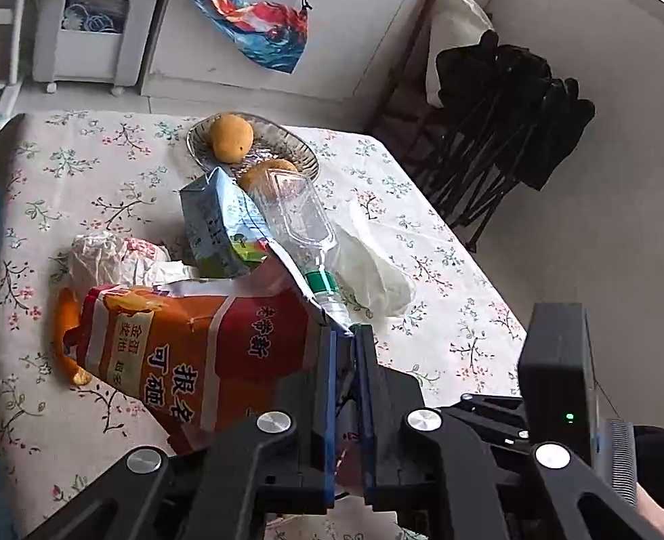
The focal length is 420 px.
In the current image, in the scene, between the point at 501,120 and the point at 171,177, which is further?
the point at 501,120

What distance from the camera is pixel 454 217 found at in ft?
4.719

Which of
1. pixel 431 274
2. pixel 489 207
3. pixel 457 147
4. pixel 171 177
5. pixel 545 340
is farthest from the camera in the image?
pixel 457 147

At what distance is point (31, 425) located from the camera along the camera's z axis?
0.610 ft

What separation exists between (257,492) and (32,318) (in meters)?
0.248

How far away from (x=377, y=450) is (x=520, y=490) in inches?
1.14

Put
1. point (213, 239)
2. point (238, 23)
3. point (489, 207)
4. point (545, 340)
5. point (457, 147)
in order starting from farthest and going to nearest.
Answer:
point (457, 147)
point (489, 207)
point (238, 23)
point (213, 239)
point (545, 340)

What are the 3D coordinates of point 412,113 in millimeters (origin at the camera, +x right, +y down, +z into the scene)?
(289, -554, 1397)

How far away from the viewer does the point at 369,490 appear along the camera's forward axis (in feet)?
0.226

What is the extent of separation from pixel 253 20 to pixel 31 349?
1.146m

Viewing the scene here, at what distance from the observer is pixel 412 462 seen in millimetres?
73

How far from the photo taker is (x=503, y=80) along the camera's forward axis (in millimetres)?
1062

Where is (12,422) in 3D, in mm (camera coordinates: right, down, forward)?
(-187, 95, 181)

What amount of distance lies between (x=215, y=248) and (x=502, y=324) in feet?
1.037

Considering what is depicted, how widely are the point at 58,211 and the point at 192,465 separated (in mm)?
303

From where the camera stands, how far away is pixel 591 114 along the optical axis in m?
0.958

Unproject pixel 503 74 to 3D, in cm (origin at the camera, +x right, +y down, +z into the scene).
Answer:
(50.3, -56.2, 105.3)

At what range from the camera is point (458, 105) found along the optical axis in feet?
3.920

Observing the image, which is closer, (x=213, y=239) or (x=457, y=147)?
(x=213, y=239)

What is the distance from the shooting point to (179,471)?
0.072m

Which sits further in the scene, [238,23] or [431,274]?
[238,23]

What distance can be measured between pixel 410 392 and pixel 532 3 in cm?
168.2

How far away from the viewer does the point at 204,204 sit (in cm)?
31.6
